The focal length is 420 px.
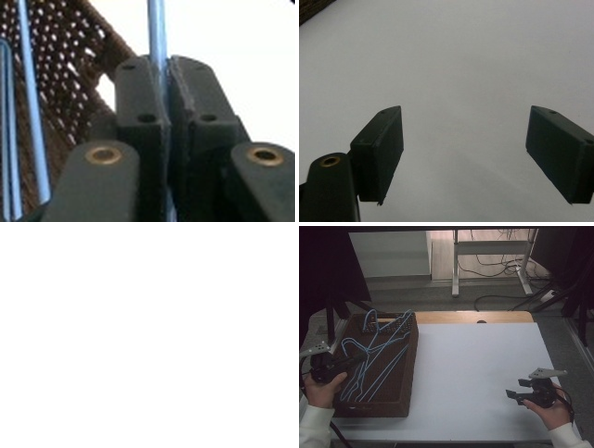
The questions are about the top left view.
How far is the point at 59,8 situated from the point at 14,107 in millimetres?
93

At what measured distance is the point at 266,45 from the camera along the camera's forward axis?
60.6 cm

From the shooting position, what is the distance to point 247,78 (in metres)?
0.526

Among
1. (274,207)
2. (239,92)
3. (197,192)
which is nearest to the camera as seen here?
(274,207)

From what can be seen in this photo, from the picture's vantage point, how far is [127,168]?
7.5 centimetres

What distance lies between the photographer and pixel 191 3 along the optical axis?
61.9 centimetres

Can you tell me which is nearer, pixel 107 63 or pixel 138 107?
pixel 138 107

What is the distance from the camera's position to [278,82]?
0.545m

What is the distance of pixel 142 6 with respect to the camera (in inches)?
22.29

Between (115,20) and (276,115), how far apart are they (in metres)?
0.222

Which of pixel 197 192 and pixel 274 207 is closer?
pixel 274 207

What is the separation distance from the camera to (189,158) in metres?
0.088

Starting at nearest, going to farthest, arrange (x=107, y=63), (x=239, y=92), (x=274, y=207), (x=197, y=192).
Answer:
1. (x=274, y=207)
2. (x=197, y=192)
3. (x=107, y=63)
4. (x=239, y=92)

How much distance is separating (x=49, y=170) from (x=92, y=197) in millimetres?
261

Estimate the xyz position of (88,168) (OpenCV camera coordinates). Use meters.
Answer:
(-0.011, 0.010, 0.075)

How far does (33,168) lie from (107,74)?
9.1cm

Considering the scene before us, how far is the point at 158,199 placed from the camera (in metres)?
0.092

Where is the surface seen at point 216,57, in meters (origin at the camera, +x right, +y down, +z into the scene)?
(0.086, -0.066, 0.535)

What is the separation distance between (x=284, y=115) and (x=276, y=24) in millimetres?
229

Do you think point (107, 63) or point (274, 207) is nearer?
point (274, 207)

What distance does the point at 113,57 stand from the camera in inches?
10.92

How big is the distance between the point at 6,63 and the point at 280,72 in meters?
0.356

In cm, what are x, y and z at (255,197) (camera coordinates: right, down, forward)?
(1.8, 1.4, 7.0)
